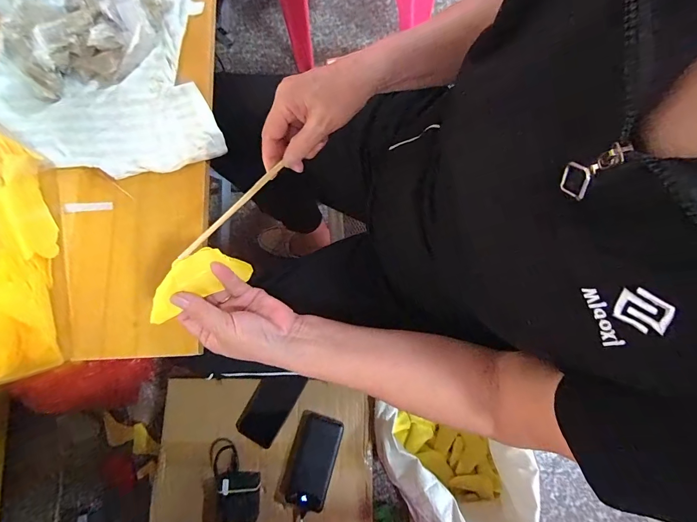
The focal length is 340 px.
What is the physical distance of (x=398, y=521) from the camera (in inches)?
30.25

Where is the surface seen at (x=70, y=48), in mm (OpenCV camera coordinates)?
(-342, -262, 417)

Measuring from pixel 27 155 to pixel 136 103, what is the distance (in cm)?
13.5

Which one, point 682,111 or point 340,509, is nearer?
point 682,111

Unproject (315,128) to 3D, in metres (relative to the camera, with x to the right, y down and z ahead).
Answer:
(-0.031, -0.124, 0.317)

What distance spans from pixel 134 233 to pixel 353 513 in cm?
60.8

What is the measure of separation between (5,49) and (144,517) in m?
0.997

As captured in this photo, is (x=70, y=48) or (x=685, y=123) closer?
(x=685, y=123)

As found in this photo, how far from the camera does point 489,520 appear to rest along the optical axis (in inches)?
22.64

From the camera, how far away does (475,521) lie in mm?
575

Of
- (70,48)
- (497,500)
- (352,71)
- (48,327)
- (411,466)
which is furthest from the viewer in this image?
(497,500)

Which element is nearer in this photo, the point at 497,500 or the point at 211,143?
the point at 211,143

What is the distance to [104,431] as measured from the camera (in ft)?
2.735

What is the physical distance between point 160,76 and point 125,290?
0.280 metres

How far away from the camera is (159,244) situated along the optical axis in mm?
412

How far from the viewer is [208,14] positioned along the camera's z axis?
1.529 ft

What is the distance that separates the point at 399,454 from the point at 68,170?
0.646 m

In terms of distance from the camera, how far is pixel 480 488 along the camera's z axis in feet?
2.229

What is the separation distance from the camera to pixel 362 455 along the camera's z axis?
643 millimetres

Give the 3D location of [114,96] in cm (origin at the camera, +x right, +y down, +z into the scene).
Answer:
(-30.6, -21.5, 44.3)

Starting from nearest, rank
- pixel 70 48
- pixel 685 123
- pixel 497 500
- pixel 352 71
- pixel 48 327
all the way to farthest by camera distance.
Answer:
pixel 685 123, pixel 352 71, pixel 48 327, pixel 70 48, pixel 497 500

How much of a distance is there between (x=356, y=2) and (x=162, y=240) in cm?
102.4

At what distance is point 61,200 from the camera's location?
0.422 m
